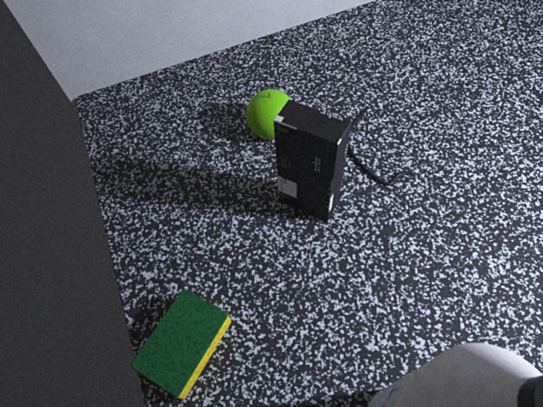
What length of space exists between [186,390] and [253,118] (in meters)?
0.392

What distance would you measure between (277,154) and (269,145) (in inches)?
6.41

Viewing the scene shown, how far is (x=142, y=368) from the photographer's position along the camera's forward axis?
17.75 inches

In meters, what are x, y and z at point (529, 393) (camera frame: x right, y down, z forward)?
(0.116, 0.086, 0.177)

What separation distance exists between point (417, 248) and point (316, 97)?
328 millimetres

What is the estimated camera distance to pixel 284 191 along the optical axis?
0.564 m

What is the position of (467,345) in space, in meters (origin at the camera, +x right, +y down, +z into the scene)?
(0.128, 0.093, 0.255)

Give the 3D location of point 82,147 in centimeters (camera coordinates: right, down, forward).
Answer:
(-86.0, -25.7, 178.7)

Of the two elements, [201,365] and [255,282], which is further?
[255,282]

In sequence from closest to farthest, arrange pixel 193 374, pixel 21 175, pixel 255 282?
pixel 193 374, pixel 255 282, pixel 21 175

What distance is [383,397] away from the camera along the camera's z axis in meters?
0.370

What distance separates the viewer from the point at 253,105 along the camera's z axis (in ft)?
2.017

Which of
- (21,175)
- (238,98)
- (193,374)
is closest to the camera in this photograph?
(193,374)

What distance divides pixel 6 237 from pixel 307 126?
1582 millimetres

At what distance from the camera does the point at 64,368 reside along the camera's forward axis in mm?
1287

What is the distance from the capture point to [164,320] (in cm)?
47.9

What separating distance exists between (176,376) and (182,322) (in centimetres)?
6.0

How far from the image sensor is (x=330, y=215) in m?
0.574

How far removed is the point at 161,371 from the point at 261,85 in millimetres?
515

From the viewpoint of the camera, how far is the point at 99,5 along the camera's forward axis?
63.7 cm

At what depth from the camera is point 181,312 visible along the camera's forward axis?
483mm
